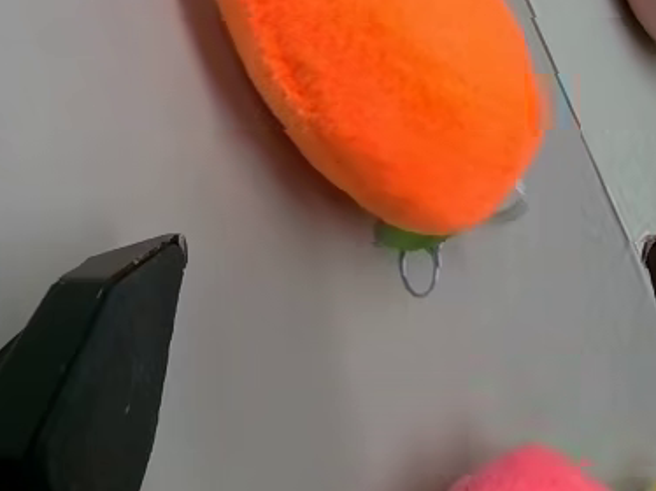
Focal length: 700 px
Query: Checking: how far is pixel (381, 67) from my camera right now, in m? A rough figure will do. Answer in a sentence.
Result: Pixel (381, 67) is at a depth of 0.14 m.
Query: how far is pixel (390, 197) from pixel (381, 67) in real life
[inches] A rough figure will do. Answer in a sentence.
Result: As the crow flies, pixel (381, 67) to pixel (390, 197) is 1 in.
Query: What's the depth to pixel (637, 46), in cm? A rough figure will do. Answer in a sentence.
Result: In this image, the depth of pixel (637, 46) is roughly 37 cm.
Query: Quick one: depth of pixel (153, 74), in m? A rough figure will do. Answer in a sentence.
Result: Pixel (153, 74) sits 0.14 m from the camera.
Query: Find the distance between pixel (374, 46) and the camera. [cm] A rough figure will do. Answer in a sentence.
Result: In this image, the depth of pixel (374, 46) is roughly 14 cm.
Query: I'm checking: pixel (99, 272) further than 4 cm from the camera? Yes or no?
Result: Yes
